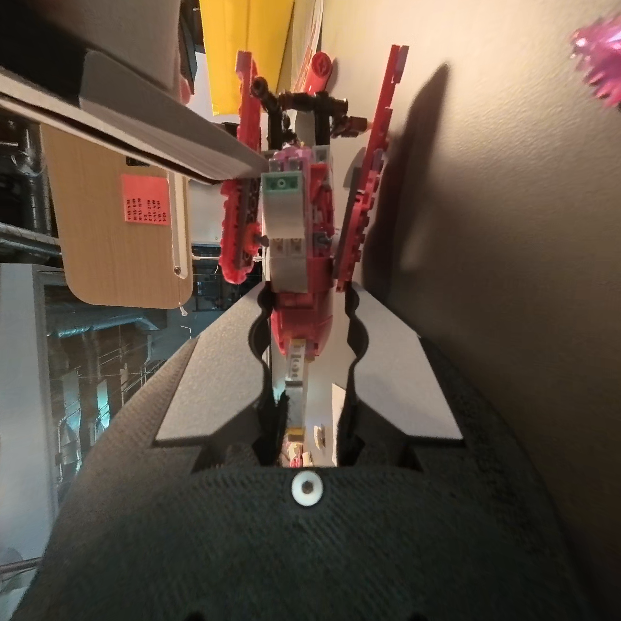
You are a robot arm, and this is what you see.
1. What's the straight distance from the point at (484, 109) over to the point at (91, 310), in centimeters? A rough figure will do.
517 cm
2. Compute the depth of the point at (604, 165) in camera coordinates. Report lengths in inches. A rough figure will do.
2 in
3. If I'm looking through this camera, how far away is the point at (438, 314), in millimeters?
93 mm
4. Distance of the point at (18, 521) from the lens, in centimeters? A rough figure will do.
234 cm
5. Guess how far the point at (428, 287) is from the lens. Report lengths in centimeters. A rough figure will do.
10 cm
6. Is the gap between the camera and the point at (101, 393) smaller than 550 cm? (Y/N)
Y
